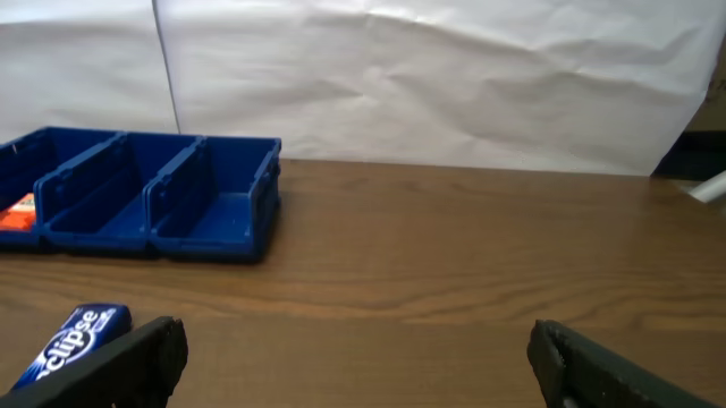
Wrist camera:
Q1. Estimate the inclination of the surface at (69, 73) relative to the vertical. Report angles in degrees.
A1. 3

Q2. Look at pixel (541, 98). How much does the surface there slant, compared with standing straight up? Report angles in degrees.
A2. 0

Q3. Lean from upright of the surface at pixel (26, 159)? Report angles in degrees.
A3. 2

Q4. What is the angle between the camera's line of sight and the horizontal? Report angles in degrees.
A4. 30

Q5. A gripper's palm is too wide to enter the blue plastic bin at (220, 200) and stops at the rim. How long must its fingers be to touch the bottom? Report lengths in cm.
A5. 7.9

